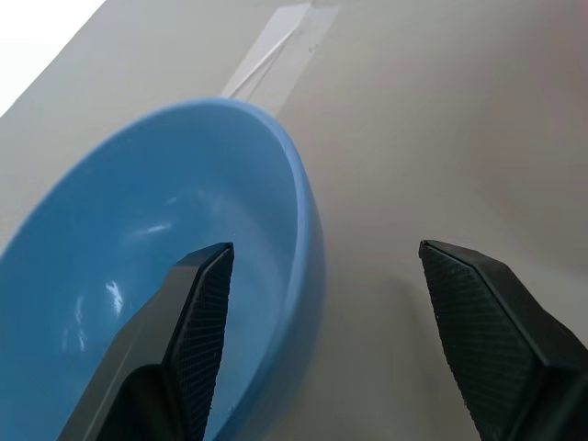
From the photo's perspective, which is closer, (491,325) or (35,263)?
(491,325)

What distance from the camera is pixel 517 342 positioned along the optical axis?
6.2 centimetres

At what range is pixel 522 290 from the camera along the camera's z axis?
7.0 centimetres

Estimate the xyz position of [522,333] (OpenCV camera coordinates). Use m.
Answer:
(0.039, 0.019, 0.062)

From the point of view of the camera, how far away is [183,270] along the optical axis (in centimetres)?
7.9

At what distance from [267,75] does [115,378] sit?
0.22m

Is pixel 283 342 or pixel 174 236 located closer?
pixel 283 342

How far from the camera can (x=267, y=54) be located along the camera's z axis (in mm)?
248

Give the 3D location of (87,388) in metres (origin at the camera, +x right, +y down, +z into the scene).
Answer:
(-0.034, 0.027, 0.058)

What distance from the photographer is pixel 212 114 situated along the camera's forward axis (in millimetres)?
130

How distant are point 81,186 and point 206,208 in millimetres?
59

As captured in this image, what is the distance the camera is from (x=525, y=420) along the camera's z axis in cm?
6.2

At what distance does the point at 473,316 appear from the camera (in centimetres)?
7.5

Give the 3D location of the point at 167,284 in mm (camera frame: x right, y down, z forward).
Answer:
(-26, 13, 75)

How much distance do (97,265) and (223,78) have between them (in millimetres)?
160

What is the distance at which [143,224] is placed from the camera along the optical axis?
16.8cm

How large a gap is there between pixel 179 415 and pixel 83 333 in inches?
4.62

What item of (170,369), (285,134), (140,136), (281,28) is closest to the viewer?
(170,369)

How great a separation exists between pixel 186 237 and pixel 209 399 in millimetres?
97

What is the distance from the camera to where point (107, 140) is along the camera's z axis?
6.16 inches

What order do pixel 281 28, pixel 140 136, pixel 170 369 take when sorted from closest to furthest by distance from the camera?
pixel 170 369 → pixel 140 136 → pixel 281 28

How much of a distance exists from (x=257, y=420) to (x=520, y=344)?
56 millimetres

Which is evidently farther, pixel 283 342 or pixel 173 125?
pixel 173 125
